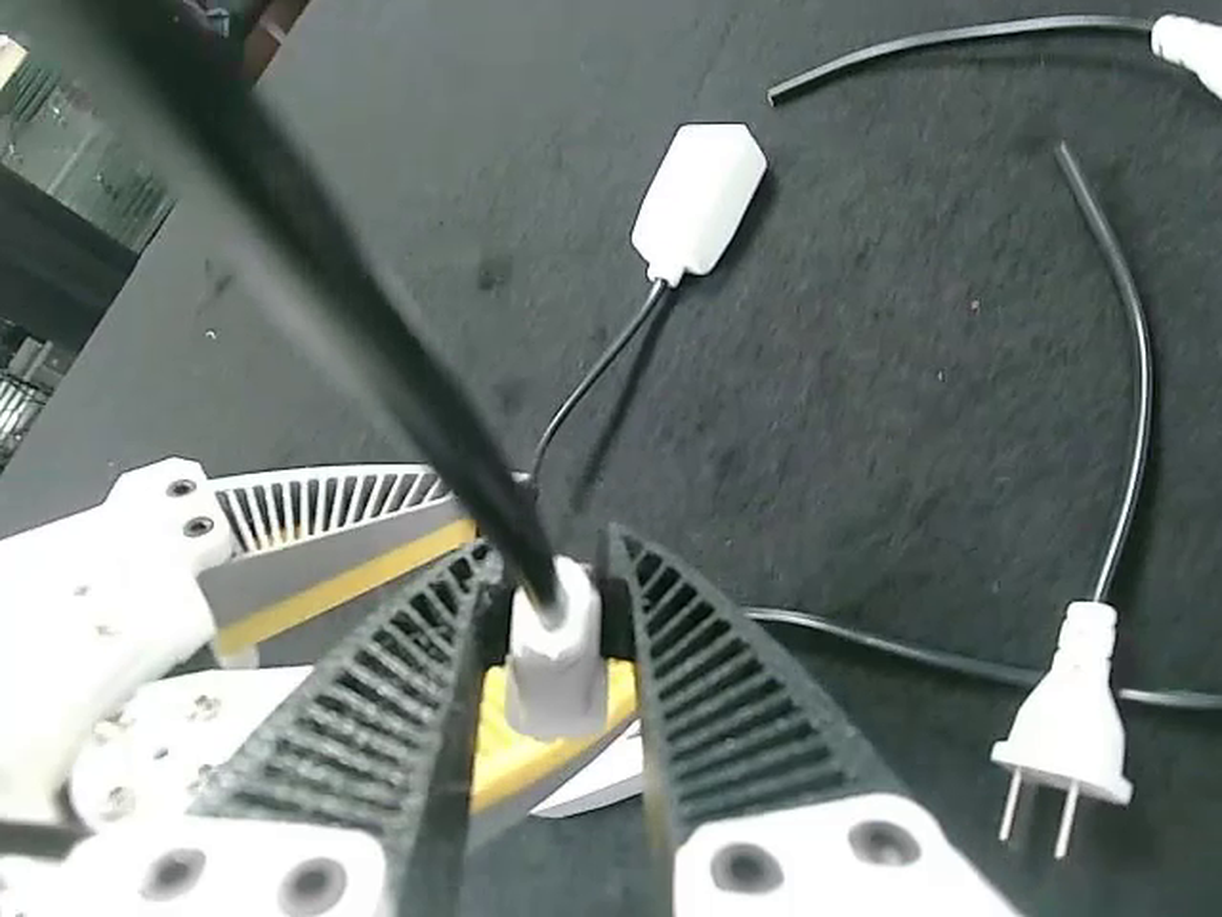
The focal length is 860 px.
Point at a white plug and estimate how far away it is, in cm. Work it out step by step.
Position in the image: (554, 660)
Opposite edges: (508, 650), (599, 646)
Apparent size = √((599 - 508)² + (650 - 646)²) = 91 px
Physical size ≈ 1.3 cm
Distance = focal length · physical size / apparent size = 860 · 1.3 / 91 = 12.3 cm
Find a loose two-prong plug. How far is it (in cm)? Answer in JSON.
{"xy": [1068, 725], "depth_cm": 17.4}
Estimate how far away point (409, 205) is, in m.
0.436
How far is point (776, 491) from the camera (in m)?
0.245
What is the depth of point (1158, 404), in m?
0.200
